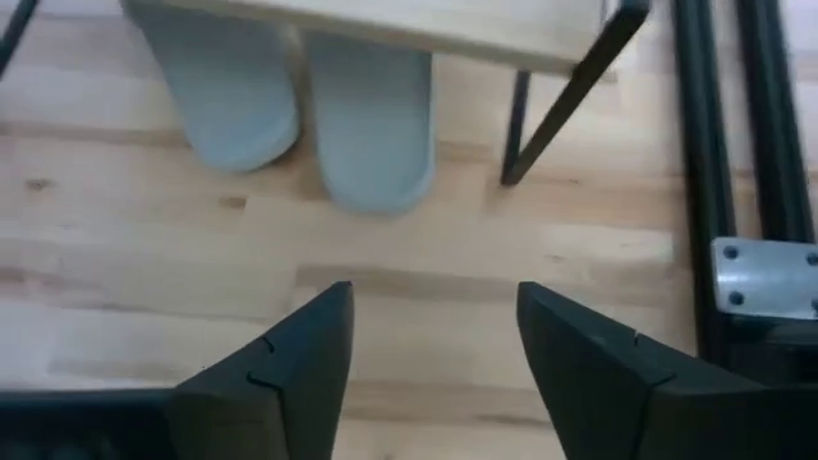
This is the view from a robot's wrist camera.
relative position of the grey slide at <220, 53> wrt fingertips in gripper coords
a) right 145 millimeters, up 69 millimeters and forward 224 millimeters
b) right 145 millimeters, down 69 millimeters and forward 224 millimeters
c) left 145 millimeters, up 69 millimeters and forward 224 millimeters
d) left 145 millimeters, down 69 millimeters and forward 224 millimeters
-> c
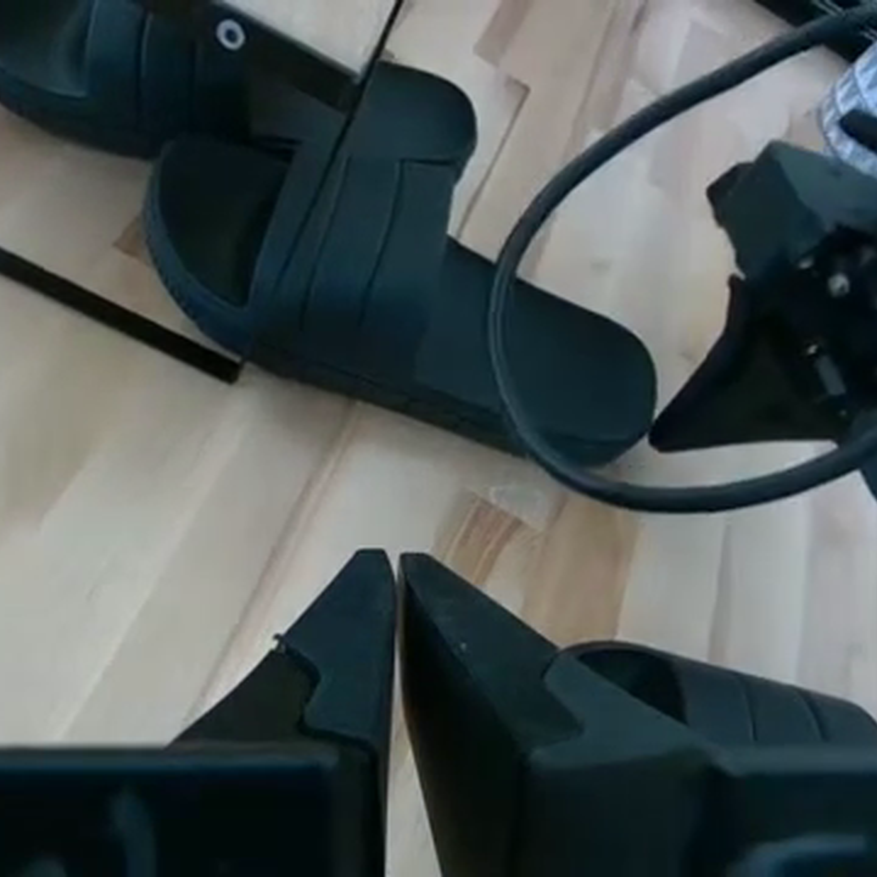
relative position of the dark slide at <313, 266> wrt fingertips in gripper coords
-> Left 15 millimeters, up 16 millimeters and forward 216 millimeters
